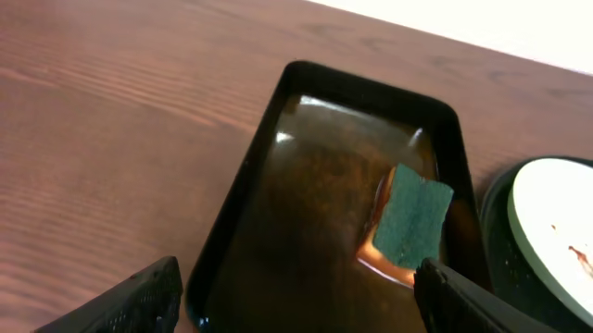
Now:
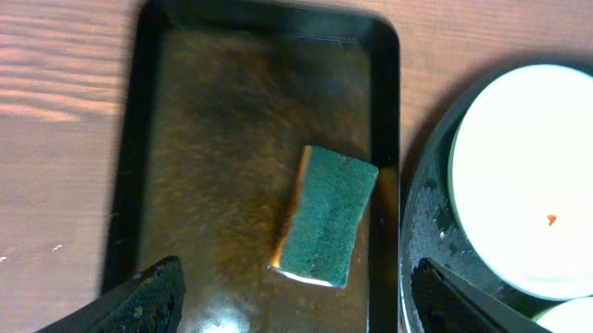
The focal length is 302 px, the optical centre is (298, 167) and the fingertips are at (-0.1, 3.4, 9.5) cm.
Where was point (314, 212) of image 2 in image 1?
[402, 211]
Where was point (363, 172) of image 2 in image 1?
[441, 189]
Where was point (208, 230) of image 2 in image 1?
[302, 219]
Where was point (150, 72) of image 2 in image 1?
[278, 108]
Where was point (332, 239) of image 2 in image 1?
[417, 235]
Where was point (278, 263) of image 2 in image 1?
[370, 242]
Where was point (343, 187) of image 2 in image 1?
[424, 198]
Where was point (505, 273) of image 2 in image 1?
out of view
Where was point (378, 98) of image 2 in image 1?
[442, 153]
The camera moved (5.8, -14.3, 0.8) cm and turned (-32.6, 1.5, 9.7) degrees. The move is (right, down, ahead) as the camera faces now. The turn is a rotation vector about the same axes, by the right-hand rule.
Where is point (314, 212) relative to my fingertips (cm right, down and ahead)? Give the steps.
Match in image 1: (402, 211)
Lens distortion: small
With the camera's turn undone = (402, 211) rotated by (32.6, -1.5, -9.7) degrees = (394, 11)
Shift in y = 11 - 212 = -201 px
Pixels from centre = 11 - 167 = -156 px
Depth = (focal length * move down - pixels from centre * move ahead) / shift = (302 * (-14.3) - (-156) * 0.8) / (-201) = (-4318.6 - (-124.8)) / (-201) = -4193.8 / (-201) = 20.9 cm
Right of the camera = (x - centre x) * depth / focal length = (314 - 298) * 20.9 / 302 = 1.1 cm
Down from the camera = (y - centre y) * depth / focal length = (212 - 167) * 20.9 / 302 = 3.1 cm
Offset = (right, down, depth) - fingertips = (1.1, 3.1, 20.9) - (-0.1, 3.4, 9.5) = (1.2, -0.3, 11.4) cm
Would the fingertips close on that exact spot? no
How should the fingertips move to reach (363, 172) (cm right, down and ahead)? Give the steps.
Match in image 1: (441, 189)
Lens distortion: small
With the camera's turn undone = (441, 189) rotated by (32.6, -1.5, -9.7) degrees = (439, -25)
Shift in y = -25 - 172 = -197 px
Pixels from centre = -25 - 167 = -192 px
Depth = (focal length * move down - pixels from centre * move ahead) / shift = (302 * (-14.3) - (-192) * 0.8) / (-197) = (-4318.6 - (-153.6)) / (-197) = -4165 / (-197) = 21.1 cm
Right of the camera = (x - centre x) * depth / focal length = (363 - 298) * 21.1 / 302 = 4.5 cm
Down from the camera = (y - centre y) * depth / focal length = (172 - 167) * 21.1 / 302 = 0.3 cm
Offset = (right, down, depth) - fingertips = (4.5, 0.3, 21.1) - (-0.1, 3.4, 9.5) = (4.6, -3.1, 11.6) cm
Would the fingertips close on that exact spot? no
